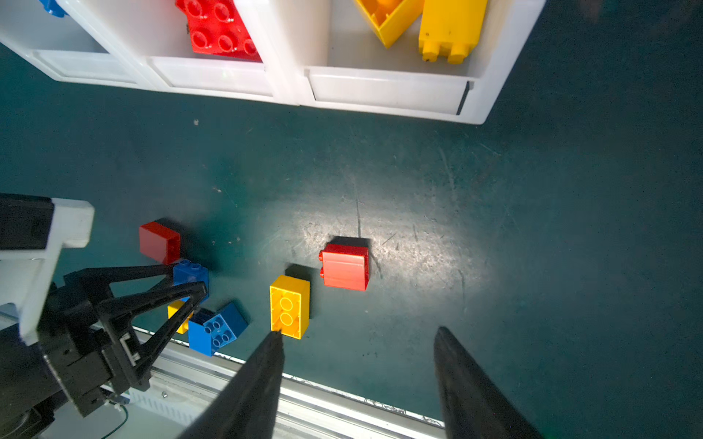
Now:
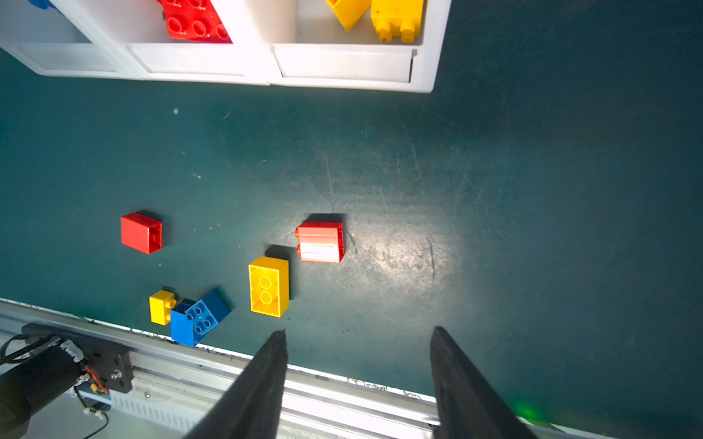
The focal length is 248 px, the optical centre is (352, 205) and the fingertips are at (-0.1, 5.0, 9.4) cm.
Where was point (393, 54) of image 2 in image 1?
[444, 85]
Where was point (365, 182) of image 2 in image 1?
[396, 208]
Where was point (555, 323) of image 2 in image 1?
[594, 368]
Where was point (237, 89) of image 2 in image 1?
[263, 105]
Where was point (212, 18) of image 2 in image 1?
[240, 32]
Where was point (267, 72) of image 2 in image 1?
[299, 93]
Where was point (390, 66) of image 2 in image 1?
[438, 96]
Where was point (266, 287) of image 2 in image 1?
[287, 308]
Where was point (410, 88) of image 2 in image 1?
[458, 119]
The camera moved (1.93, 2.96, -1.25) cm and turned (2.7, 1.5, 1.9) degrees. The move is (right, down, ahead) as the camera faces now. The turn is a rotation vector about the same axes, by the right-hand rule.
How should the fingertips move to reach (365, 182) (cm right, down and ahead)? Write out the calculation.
Match in image 1: (396, 208)
Lens distortion: small
Without the rotation = (396, 208) rotated by (-2.7, -1.5, -1.9) degrees = (390, 218)
Disparity in y = 218 - 182 = 36 px
Pixels from centre = 218 - 205 = 13 px
Depth = (focal length * move down - pixels from centre * move ahead) / disparity = (248 * 2.96 - 13 * (-1.25)) / 36 = (734.08 - (-16.25)) / 36 = 750.33 / 36 = 20.8 cm
Right of the camera = (x - centre x) * depth / focal length = (365 - 352) * 20.8 / 248 = 1.1 cm
Down from the camera = (y - centre y) * depth / focal length = (182 - 205) * 20.8 / 248 = -1.9 cm
From the fingertips = (right, down, depth) - fingertips = (1.1, -1.9, 20.8) - (-0.1, 5.0, 9.4) = (1.2, -6.9, 11.4) cm
Is that point where the fingertips would close? no
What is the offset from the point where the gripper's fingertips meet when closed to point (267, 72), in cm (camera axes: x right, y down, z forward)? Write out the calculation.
Match in image 1: (299, 93)
Lens distortion: small
Without the rotation = (299, 93) rotated by (-2.7, -1.5, -1.9) degrees = (290, 108)
Disparity in y = 108 - 72 = 36 px
Pixels from centre = 108 - 205 = -97 px
Depth = (focal length * move down - pixels from centre * move ahead) / disparity = (248 * 2.96 - (-97) * (-1.25)) / 36 = (734.08 - 121.25) / 36 = 612.83 / 36 = 17.0 cm
Right of the camera ~ -5.8 cm
Down from the camera ~ -8.6 cm
From the fingertips = (right, down, depth) - fingertips = (-5.8, -8.6, 17.0) - (-0.1, 5.0, 9.4) = (-5.7, -13.6, 7.6) cm
Is that point where the fingertips would close? no
